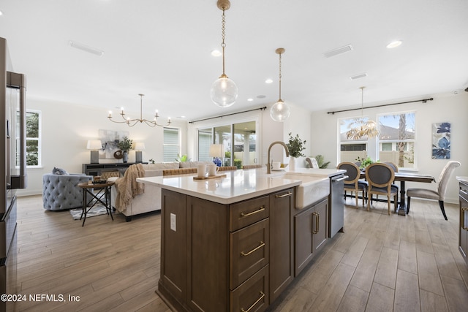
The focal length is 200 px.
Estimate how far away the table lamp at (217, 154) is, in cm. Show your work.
Edge pixels: (218, 143), (218, 166)
True span ≈ 38.0 cm
Span in pixels = 166 - 143 = 23 px
Distance = focal length * true span / span in pixels = 200 * 38.0 / 23 = 330.4 cm
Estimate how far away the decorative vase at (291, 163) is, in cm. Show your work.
Edge pixels: (292, 156), (291, 170)
True span ≈ 21.0 cm
Span in pixels = sqrt((292 - 291)^2 + (170 - 156)^2) = 14 px
Distance = focal length * true span / span in pixels = 200 * 21.0 / 14 = 300.0 cm
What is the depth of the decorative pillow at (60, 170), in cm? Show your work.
Edge pixels: (52, 170), (68, 173)
True span ≈ 35.0 cm
Span in pixels = sqrt((68 - 52)^2 + (173 - 170)^2) = 16 px
Distance = focal length * true span / span in pixels = 200 * 35.0 / 16 = 437.5 cm
